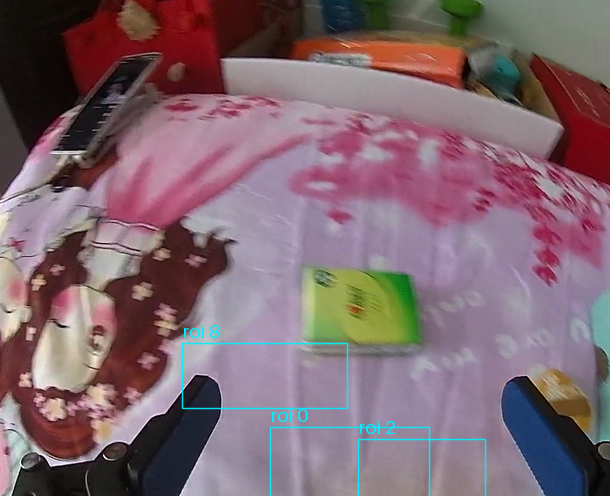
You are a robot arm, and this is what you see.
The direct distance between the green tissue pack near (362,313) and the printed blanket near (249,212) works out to 12 cm.
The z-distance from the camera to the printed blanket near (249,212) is 26 cm.
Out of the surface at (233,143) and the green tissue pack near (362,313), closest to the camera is the green tissue pack near (362,313).
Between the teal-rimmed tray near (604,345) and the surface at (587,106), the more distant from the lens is the surface at (587,106).
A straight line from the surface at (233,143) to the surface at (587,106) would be 48 cm long.
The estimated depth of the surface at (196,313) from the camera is 21 cm.
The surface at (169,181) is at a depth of 28 cm.
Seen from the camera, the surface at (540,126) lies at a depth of 31 cm.
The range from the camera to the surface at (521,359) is 18 cm.
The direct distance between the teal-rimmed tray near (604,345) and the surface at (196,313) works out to 28 cm.
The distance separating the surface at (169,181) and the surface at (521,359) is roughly 31 cm.
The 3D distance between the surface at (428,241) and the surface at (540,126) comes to 23 cm.
